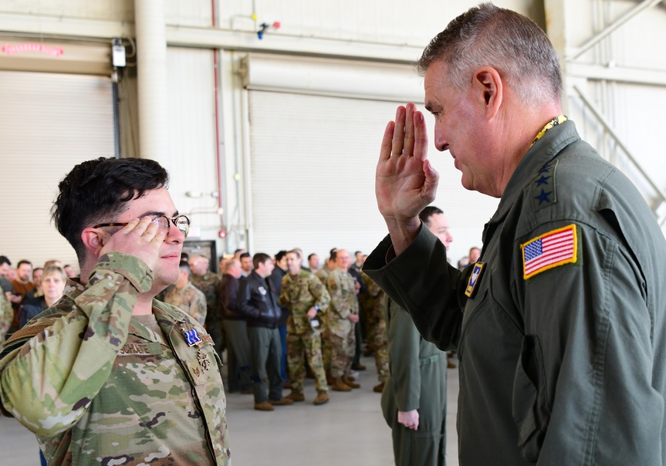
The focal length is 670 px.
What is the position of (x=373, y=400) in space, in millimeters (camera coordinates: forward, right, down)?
(7708, 473, 1933)

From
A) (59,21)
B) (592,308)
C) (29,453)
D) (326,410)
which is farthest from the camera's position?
(59,21)

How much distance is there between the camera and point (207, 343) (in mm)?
1868

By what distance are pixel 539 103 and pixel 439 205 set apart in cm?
1191

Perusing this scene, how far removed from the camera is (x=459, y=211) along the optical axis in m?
13.4

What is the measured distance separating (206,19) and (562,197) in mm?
11235

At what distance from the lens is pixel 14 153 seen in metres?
10.6

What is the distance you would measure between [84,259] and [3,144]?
32.9 ft

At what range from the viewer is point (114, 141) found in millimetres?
11113

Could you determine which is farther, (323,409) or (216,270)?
(216,270)

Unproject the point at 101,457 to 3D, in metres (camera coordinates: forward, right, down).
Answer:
(1.54, -0.54, 0.52)

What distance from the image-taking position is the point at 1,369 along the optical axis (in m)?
1.38

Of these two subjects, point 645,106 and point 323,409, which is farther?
point 645,106

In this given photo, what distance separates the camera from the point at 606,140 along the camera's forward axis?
14314mm

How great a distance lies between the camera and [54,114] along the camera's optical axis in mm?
10835

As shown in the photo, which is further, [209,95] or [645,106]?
[645,106]

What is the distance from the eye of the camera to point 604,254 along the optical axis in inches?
39.4

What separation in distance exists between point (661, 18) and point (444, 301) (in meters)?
15.8

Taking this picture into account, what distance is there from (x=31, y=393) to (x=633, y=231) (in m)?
1.15

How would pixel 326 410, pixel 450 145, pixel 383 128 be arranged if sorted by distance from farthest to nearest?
pixel 383 128 → pixel 326 410 → pixel 450 145

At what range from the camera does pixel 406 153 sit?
1.67 meters

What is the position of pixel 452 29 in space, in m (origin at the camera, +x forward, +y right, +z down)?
(1.36, 0.24, -0.41)

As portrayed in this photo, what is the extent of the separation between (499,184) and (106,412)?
1.03 meters
